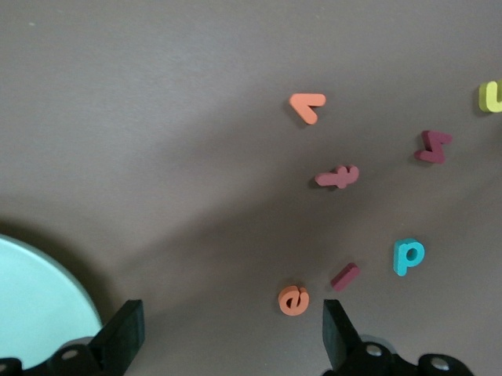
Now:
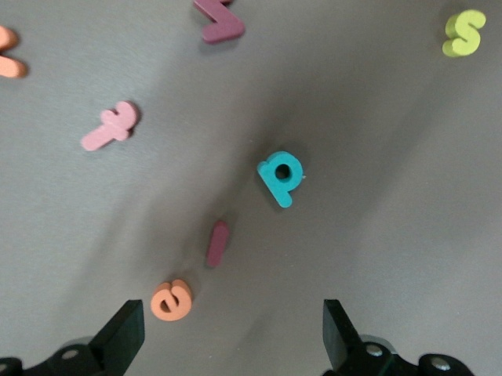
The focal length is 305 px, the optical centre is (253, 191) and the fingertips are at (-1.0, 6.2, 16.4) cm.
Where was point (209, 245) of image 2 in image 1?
[340, 276]
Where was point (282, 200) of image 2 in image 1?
[400, 270]
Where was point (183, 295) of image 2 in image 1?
[305, 300]
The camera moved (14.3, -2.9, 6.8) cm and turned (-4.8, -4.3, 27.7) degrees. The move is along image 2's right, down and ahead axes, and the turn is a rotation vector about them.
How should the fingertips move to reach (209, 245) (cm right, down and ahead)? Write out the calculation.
Match in image 1: (340, 276)
Lens distortion: small
Without the rotation = (340, 276) rotated by (4.8, 4.3, -27.7) degrees = (387, 196)
Shift in x = 387 - 209 = 178 px
Pixels from centre = 387 - 253 = 134 px
Depth = (focal length * move right - pixels from centre * move ahead) / shift = (305 * 14.3 - 134 * 6.8) / 178 = (4361.5 - 911.2) / 178 = 3450.3 / 178 = 19.4 cm
Right of the camera = (x - centre x) * depth / focal length = (209 - 253) * 19.4 / 305 = -2.8 cm
Down from the camera = (y - centre y) * depth / focal length = (245 - 191) * 19.4 / 305 = 3.4 cm
From the fingertips = (right, down, depth) - fingertips = (-2.8, 3.4, 19.4) - (-1.0, 6.2, 16.4) = (-1.8, -2.8, 3.0) cm
Would closing now pinch that exact spot? no
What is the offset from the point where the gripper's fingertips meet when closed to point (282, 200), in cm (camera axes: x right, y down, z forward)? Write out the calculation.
Match in image 1: (400, 270)
Lens distortion: small
Without the rotation = (400, 270) rotated by (4.8, 4.3, -27.7) degrees = (442, 162)
Shift in x = 442 - 282 = 160 px
Pixels from centre = 442 - 253 = 189 px
Depth = (focal length * move right - pixels from centre * move ahead) / shift = (305 * 14.3 - 189 * 6.8) / 160 = (4361.5 - 1285.2) / 160 = 3076.3 / 160 = 19.2 cm
Right of the camera = (x - centre x) * depth / focal length = (282 - 253) * 19.2 / 305 = 1.8 cm
Down from the camera = (y - centre y) * depth / focal length = (200 - 191) * 19.2 / 305 = 0.6 cm
From the fingertips = (right, down, depth) - fingertips = (1.8, 0.6, 19.2) - (-1.0, 6.2, 16.4) = (2.8, -5.6, 2.8) cm
Would closing now pinch that exact spot? no
